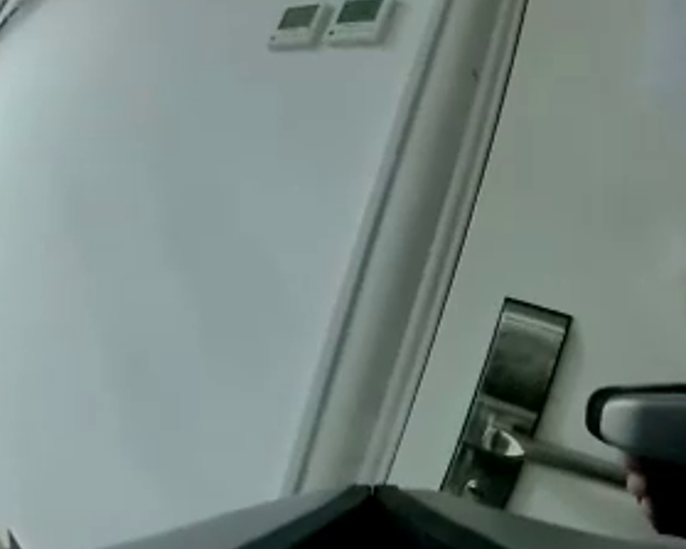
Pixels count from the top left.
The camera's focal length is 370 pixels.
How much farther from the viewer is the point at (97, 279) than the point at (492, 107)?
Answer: Roughly 275 millimeters farther from the camera.
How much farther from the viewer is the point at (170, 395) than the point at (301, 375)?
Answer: Roughly 101 millimeters farther from the camera.
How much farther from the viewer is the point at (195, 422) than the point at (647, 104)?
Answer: Roughly 176 millimeters farther from the camera.
